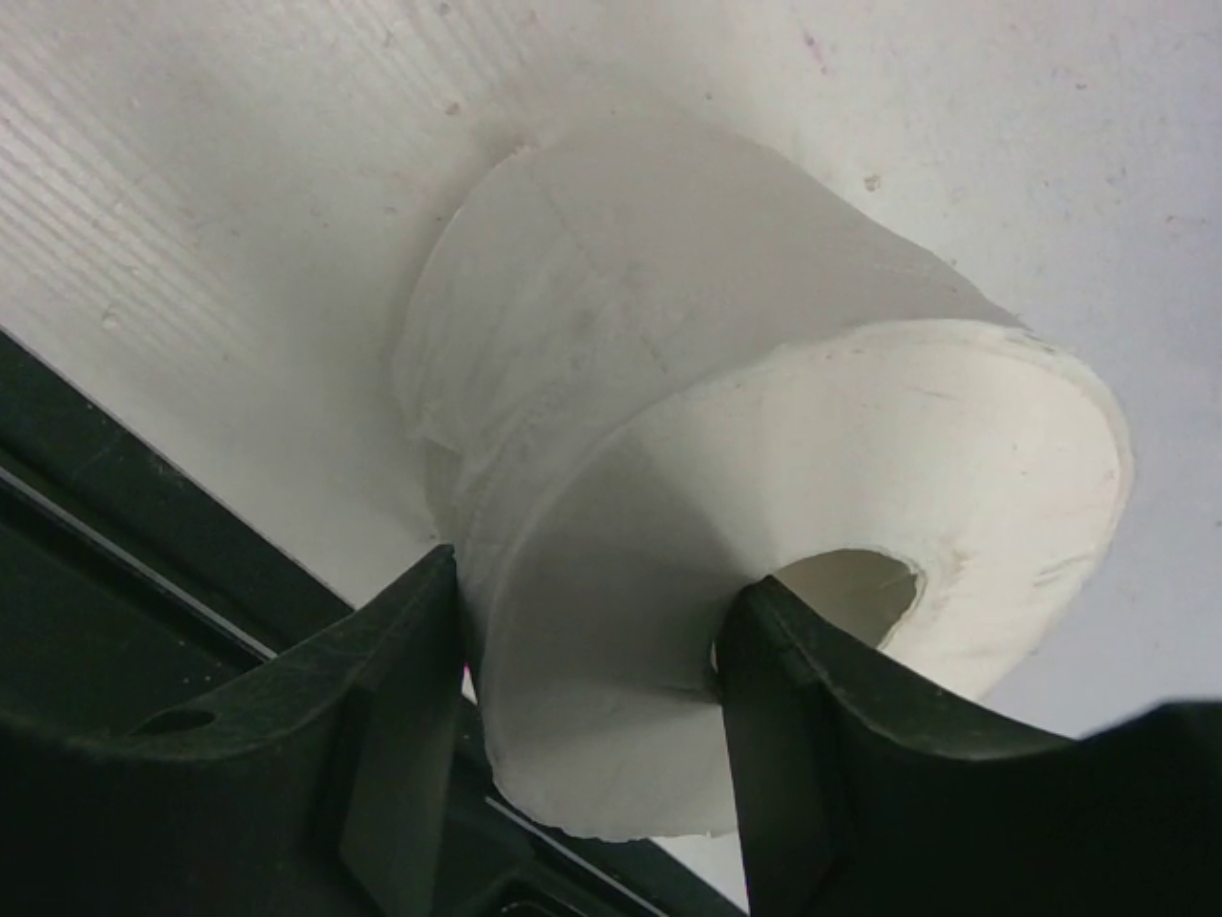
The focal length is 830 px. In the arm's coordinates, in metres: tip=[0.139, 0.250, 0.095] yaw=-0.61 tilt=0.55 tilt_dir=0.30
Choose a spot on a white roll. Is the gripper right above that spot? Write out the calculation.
White roll: pixel (722, 392)
Going straight down, the gripper lands at: (590, 558)
Gap right in the picture: about 0.003 m
Gap up in the picture: about 0.046 m
Picture right, in the arm's axes = (cos(yaw), sin(yaw)) = (cos(-0.61), sin(-0.61)) = (0.820, -0.573)
Picture up, in the arm's axes = (-sin(yaw), cos(yaw)) = (0.573, 0.820)
Move = gap right * picture right + gap up * picture up = 0.003 * (0.820, -0.573) + 0.046 * (0.573, 0.820) = (0.029, 0.036) m
Target = tip + move = (0.139, 0.250) + (0.029, 0.036) = (0.168, 0.286) m
Distance to move = sqrt(0.029^2 + 0.036^2) = 0.046 m
Lined up (within 0.02 m)? 0.046 >= 0.02, so no
